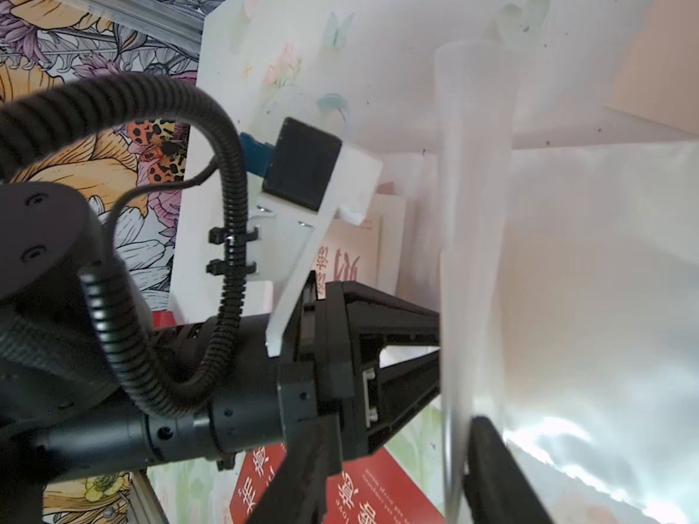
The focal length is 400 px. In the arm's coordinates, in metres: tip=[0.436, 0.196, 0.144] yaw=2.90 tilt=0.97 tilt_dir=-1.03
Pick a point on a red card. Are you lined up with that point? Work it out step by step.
Red card: pixel (379, 510)
Spot straight below the gripper: (597, 361)
Gap right in the picture ≈ -0.150 m
Gap up in the picture ≈ -0.112 m
Picture right, in the arm's axes = (cos(yaw), sin(yaw)) = (cos(2.90), sin(2.90)) = (-0.971, 0.239)
Picture up, in the arm's axes = (-sin(yaw), cos(yaw)) = (-0.239, -0.971)
Move = gap right × picture right + gap up × picture up = -0.150 × (-0.971, 0.239) + (-0.112) × (-0.239, -0.971) = (0.172, 0.073) m
Goal = tip + move = (0.436, 0.196) + (0.172, 0.073) = (0.608, 0.269) m
Length of the move = √(0.172² + 0.073²) = 0.187 m
Lined up (within 0.02 m)? 0.187 ≥ 0.02, so no
